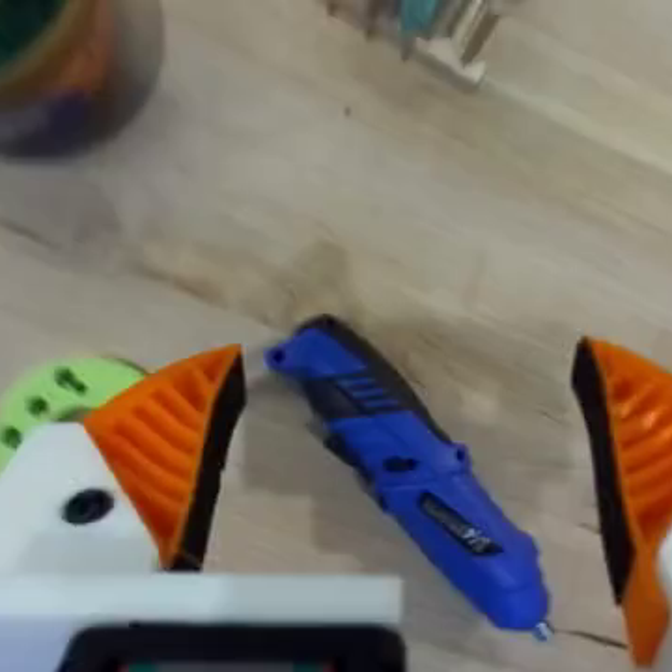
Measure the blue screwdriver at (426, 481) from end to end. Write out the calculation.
Physical size ≈ 19.1 cm
Endpoints: (296, 334), (545, 616)
Apparent size = √((545 − 296)² + (616 − 334)²) = 376 px
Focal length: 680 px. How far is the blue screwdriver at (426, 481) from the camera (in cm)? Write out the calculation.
Depth = focal length × physical size ÷ apparent size = 680 × 19.1 ÷ 376 = 34.5 cm
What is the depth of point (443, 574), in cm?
35.7
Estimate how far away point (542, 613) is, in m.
0.347
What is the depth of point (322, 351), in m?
0.342
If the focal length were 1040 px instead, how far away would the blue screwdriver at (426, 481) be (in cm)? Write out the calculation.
Depth = focal length × physical size ÷ apparent size = 1040 × 19.1 ÷ 376 = 52.8 cm
